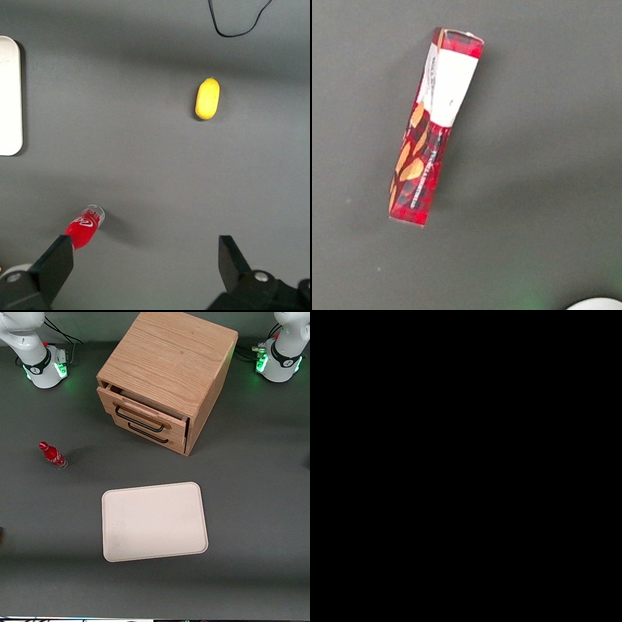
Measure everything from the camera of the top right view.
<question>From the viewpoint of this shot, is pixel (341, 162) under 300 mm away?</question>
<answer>nope</answer>
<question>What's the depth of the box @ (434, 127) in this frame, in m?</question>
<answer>approximately 0.430 m</answer>
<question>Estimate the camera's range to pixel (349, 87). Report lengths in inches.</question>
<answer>approximately 20.2 in</answer>
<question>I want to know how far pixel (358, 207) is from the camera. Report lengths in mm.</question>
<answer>approximately 560 mm</answer>
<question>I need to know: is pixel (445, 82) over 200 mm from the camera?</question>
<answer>yep</answer>
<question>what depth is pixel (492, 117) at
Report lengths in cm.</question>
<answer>approximately 54.9 cm</answer>
